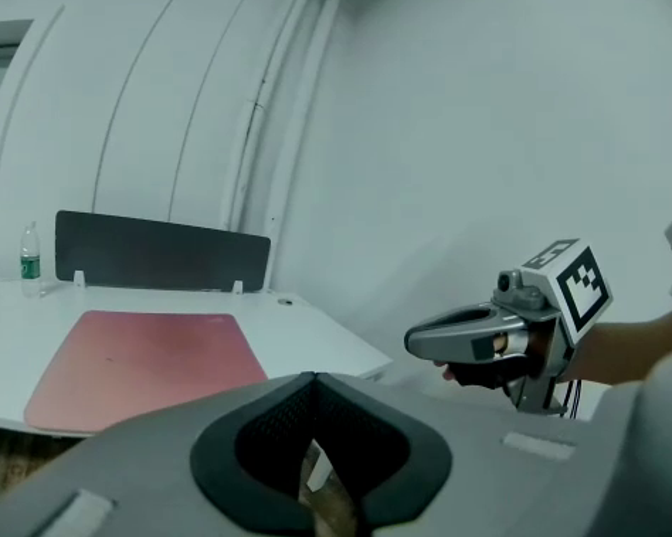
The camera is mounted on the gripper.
how much behind the point at [152, 362] is the point at [331, 138]
1: 67.6 centimeters
2: 38.8 centimeters
1: 67.6 centimeters
From the camera's point of view, is the mat located at [146, 359] or the point at [435, 371] farther away?
1: the mat located at [146, 359]
2: the point at [435, 371]
2: the point at [435, 371]
does the point at [421, 179] exceed 100 centimeters in distance from the camera
1: Yes
2: No
2: No
The point at [311, 170] and the point at [366, 160]: which of them is farther from the lens?
1: the point at [366, 160]
2: the point at [311, 170]
2: the point at [311, 170]
The point at [309, 279] — depth?
1: 62.8 centimeters
2: 102.8 centimeters
2: 102.8 centimeters
